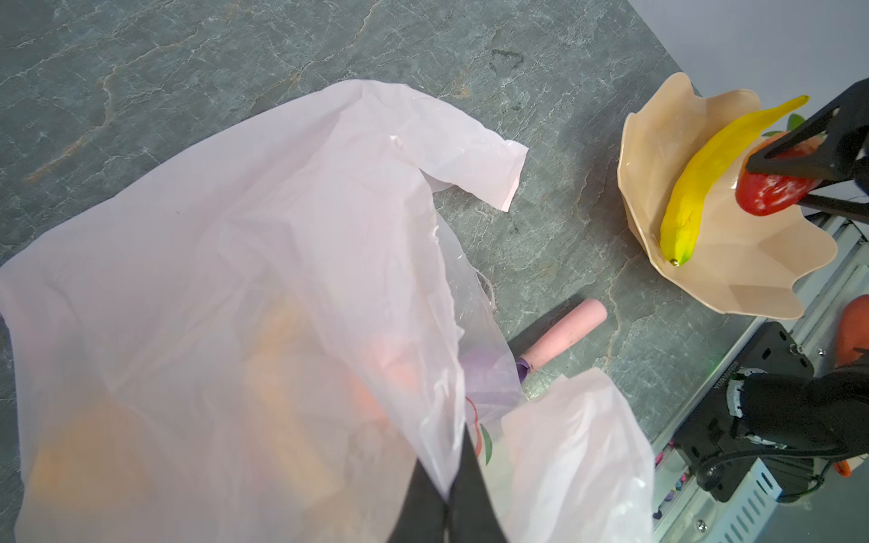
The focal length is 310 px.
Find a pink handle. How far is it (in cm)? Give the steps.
Location: (586, 315)
Edge pixels: (527, 362), (602, 304)
Size in the image = sqrt((602 - 527)**2 + (362 - 304)**2) = 95 px
Real size ~ 9.4 cm
Distance = focal length * real size / size in the image = 310 * 9.4 / 95 = 30.7 cm
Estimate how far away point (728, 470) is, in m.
0.303
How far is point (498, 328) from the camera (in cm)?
29.9
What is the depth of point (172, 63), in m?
0.292
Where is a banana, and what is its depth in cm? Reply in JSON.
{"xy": [680, 227], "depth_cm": 31.8}
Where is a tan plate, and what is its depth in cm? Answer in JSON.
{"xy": [743, 268], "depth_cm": 33.7}
